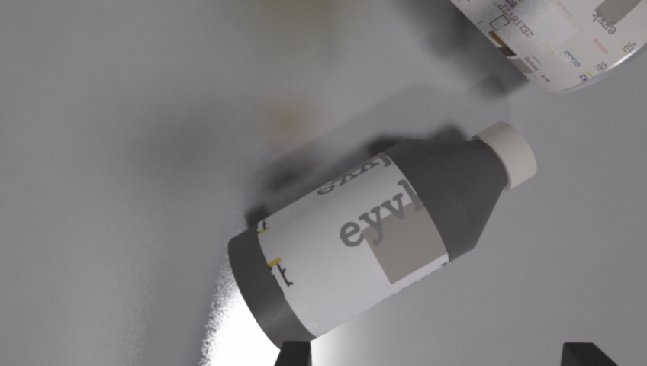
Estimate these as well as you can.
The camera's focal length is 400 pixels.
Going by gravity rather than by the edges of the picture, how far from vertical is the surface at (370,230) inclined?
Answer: 69°
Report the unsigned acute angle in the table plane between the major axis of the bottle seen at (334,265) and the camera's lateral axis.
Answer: 29°
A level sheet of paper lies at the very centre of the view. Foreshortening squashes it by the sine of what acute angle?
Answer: 80°
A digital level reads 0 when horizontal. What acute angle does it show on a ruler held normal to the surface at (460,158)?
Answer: 41°
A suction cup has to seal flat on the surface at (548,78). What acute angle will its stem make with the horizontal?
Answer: 7°
